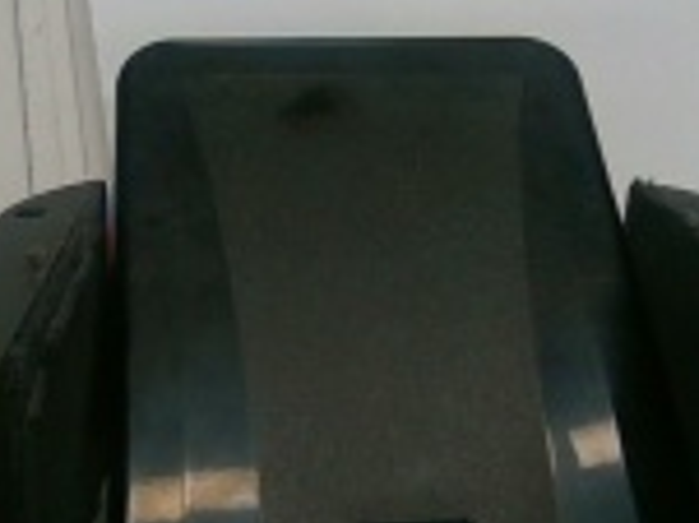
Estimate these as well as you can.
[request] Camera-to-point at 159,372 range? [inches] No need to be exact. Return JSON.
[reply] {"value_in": 3}
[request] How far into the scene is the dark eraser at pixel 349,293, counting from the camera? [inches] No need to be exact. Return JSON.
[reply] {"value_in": 4}
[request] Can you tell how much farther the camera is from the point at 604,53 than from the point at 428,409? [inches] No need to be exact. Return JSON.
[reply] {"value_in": 3}
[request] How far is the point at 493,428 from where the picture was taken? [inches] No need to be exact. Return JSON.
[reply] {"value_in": 3}
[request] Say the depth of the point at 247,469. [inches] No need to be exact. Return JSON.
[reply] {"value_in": 3}
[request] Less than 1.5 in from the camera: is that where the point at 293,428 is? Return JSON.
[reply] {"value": false}
